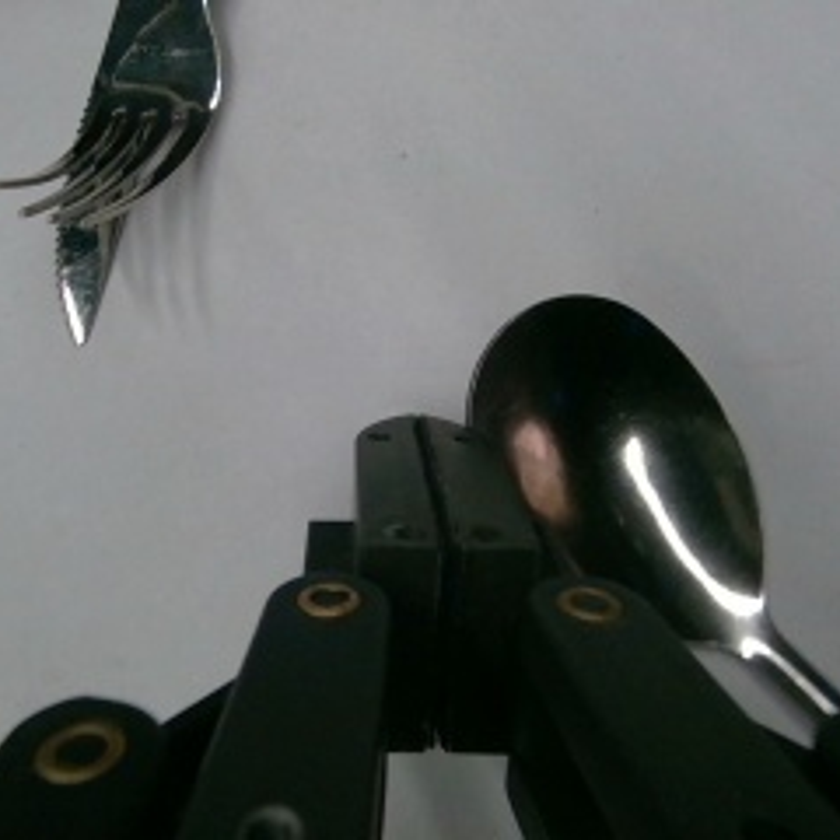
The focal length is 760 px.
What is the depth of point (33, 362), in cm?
13.8
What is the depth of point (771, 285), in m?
0.118
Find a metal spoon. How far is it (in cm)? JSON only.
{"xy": [593, 404], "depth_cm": 9.0}
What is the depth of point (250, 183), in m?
0.143
